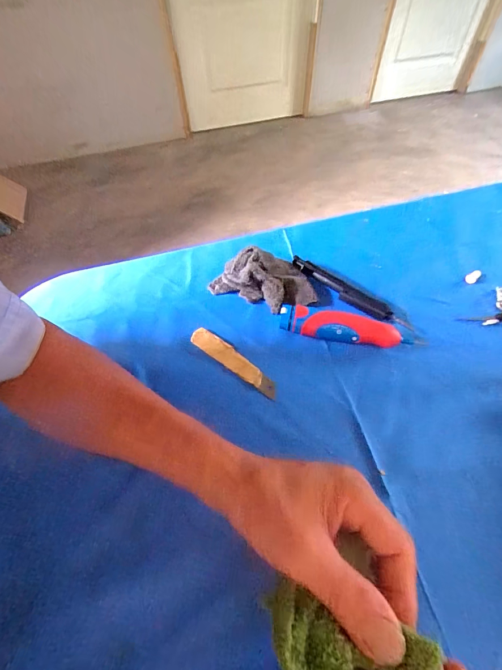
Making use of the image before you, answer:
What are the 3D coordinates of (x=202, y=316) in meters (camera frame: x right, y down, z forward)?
(-0.059, -0.022, 0.394)

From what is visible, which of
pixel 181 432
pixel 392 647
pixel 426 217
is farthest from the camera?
pixel 426 217

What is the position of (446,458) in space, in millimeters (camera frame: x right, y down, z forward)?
(177, 112, 292)

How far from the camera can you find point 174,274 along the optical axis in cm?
43.6

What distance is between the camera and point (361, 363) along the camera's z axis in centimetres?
34.2

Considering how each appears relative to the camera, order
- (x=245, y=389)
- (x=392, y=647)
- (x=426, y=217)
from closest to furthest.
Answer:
1. (x=392, y=647)
2. (x=245, y=389)
3. (x=426, y=217)

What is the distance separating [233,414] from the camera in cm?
32.5

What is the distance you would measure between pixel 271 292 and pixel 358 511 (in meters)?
0.249

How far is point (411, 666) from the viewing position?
0.513 ft

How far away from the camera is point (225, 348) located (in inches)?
14.18

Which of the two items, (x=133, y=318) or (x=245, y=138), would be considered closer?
(x=133, y=318)

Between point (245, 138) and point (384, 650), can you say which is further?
point (245, 138)

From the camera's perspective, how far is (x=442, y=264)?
16.85 inches

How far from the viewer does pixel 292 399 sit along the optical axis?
32.6cm

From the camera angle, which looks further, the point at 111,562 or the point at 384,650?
the point at 111,562

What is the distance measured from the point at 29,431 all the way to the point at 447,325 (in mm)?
453

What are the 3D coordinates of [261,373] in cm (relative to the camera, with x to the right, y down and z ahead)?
(1.1, 4.1, 34.3)

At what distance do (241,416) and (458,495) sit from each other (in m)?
0.200

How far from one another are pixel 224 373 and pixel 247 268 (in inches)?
5.09

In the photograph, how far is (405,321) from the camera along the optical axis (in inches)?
14.59

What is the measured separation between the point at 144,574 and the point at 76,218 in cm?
174.0

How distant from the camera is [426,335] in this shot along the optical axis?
0.361 m

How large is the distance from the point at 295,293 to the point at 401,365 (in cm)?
14.3
